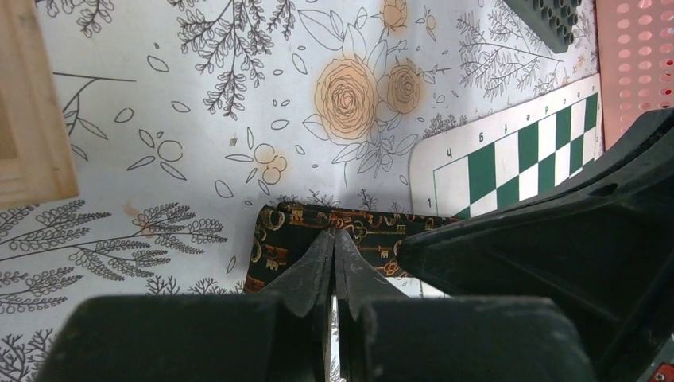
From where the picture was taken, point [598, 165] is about 5.5 inches away.
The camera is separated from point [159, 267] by 4.9 inches.
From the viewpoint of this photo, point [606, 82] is 14.6 inches away.
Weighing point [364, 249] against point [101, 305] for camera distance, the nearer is point [101, 305].
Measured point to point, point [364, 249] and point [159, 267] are 3.6 inches apart.
